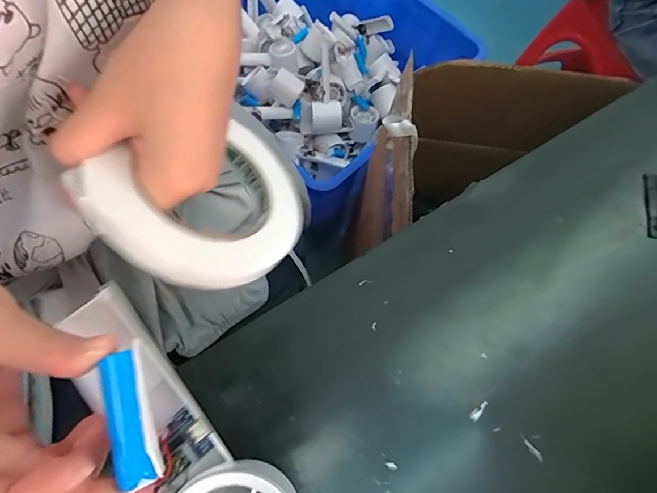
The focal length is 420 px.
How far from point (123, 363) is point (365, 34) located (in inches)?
39.87

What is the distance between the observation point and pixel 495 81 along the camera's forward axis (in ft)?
1.722

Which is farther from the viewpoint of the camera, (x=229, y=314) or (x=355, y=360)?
(x=229, y=314)

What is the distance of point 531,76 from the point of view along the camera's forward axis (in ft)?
1.656

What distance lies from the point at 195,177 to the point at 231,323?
206 mm

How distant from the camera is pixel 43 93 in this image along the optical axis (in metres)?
0.208

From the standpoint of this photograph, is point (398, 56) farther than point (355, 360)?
Yes

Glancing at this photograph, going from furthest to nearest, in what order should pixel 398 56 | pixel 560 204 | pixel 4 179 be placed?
pixel 398 56
pixel 560 204
pixel 4 179

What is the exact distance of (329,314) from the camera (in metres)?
0.242

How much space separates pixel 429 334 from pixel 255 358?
3.88 inches

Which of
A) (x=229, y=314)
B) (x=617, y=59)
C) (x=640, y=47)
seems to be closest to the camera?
(x=229, y=314)

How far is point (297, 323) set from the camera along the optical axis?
24.0 centimetres

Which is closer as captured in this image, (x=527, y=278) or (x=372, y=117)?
(x=527, y=278)

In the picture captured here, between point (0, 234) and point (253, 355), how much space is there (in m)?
0.182

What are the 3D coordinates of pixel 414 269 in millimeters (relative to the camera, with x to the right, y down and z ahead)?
(51, 14, 254)

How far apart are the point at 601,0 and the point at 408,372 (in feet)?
3.095

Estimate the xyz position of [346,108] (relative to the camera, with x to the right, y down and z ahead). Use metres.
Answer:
(0.037, -0.280, 0.863)

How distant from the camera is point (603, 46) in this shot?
853 millimetres

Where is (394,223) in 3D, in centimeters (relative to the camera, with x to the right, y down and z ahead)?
(7.5, -2.6, 48.2)

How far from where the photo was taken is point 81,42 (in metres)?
0.200

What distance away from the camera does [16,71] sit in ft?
0.652

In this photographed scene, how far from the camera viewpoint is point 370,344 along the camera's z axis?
0.778ft

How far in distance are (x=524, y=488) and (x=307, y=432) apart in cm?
11.2
